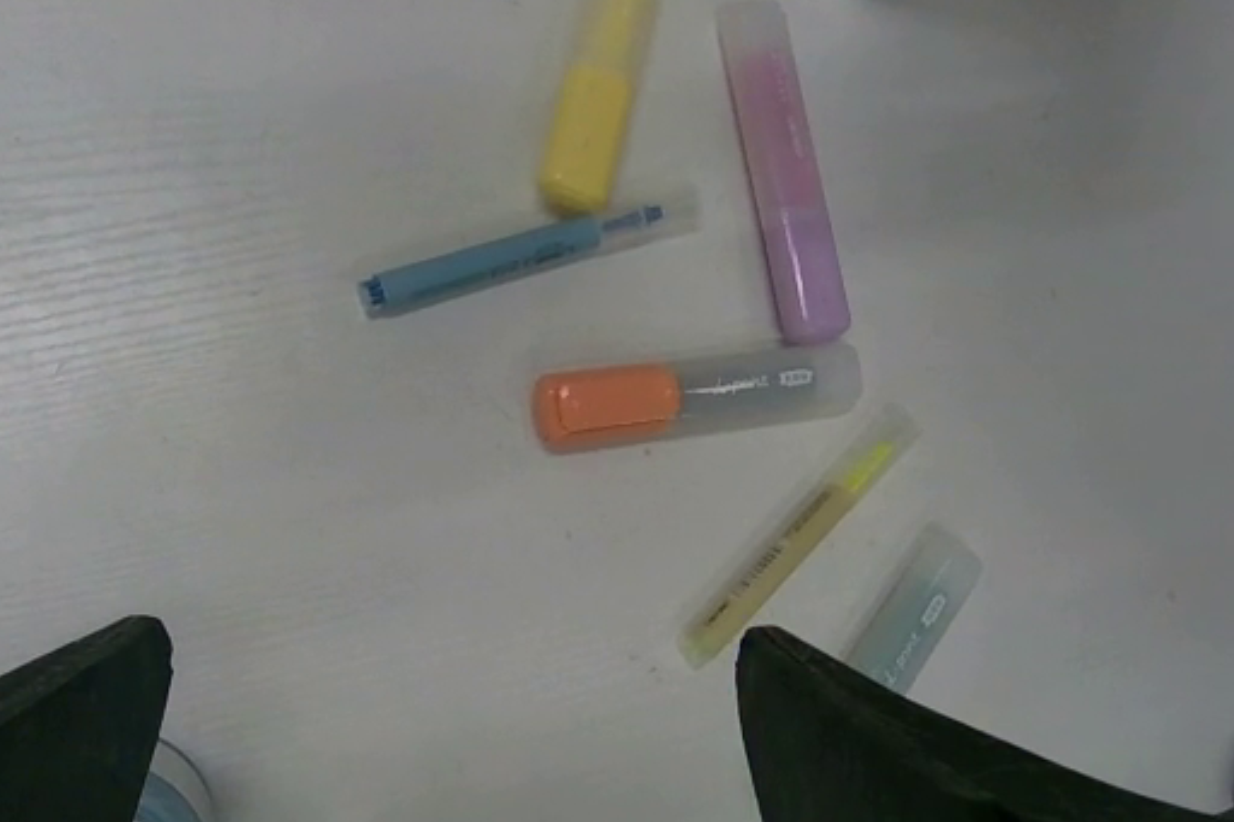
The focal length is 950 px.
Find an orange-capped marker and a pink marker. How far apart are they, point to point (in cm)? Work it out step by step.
Orange-capped marker: pixel (623, 403), depth ≈ 29.7 cm
Pink marker: pixel (757, 37), depth ≈ 32.1 cm
Difference across the image ≈ 13.9 cm
Depth difference = 32.1 − 29.7 = 2.4 cm
Total distance = √(difference across the image² + depth difference²) = √(13.9² + 2.4²) = 14.1 cm
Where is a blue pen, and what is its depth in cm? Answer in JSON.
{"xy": [478, 266], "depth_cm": 29.4}
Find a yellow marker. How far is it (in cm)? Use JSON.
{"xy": [591, 126], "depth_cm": 29.7}
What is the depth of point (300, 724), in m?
0.288
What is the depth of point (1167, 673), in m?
0.370
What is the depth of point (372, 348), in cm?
29.5
